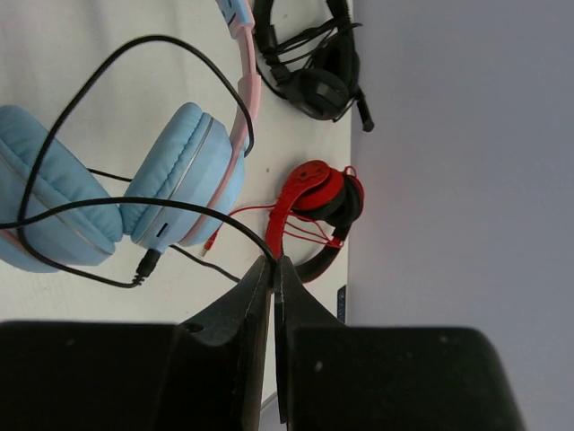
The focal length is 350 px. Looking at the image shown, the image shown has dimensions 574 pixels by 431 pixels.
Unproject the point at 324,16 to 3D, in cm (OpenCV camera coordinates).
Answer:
(5.5, -30.3, 51.7)

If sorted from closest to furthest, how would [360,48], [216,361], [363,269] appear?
[216,361]
[360,48]
[363,269]

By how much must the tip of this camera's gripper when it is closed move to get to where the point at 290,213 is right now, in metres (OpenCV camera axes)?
(0.010, -0.027, 0.343)

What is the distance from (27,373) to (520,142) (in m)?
0.570

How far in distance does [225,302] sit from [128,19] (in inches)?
13.35

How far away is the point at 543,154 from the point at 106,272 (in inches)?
21.67

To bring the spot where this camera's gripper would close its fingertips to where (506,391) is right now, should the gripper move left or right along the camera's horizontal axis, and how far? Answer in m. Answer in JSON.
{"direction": "right", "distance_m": 0.025}

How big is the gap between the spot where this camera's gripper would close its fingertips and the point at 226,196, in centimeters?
6.6

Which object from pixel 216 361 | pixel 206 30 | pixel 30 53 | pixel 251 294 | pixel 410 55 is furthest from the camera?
pixel 410 55

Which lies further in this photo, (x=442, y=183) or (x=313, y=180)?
(x=442, y=183)

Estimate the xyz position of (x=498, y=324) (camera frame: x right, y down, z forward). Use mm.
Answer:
(340, 167, 560)

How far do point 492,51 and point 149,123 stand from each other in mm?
448

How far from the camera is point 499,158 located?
49.5cm

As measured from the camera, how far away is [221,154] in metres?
0.198

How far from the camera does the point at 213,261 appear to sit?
455 mm

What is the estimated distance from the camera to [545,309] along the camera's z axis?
508 mm

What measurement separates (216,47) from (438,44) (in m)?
0.325

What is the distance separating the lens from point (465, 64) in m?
0.489

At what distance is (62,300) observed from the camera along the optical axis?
326 millimetres

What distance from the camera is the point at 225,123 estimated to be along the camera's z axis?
1.405 feet

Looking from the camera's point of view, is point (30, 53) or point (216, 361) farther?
point (30, 53)

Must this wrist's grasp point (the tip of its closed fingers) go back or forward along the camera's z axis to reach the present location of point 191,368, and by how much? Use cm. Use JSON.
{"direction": "back", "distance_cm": 10.2}

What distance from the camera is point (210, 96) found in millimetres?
405

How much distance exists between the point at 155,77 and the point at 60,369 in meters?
0.376

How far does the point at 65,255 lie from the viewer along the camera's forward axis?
16.8cm

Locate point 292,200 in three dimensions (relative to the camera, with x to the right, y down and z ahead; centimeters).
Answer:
(0.8, -2.7, 47.7)
